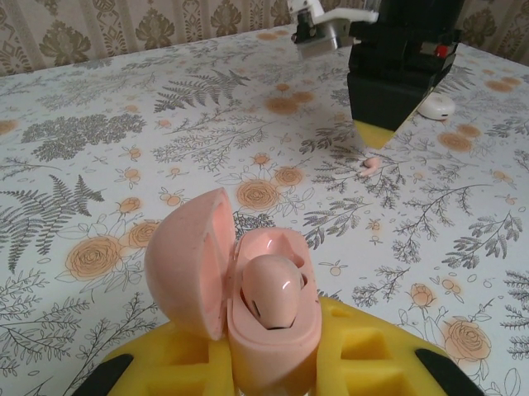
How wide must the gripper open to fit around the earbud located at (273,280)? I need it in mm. 13 mm
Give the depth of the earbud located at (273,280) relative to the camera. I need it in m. 0.07 m
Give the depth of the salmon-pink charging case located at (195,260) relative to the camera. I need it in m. 0.06 m
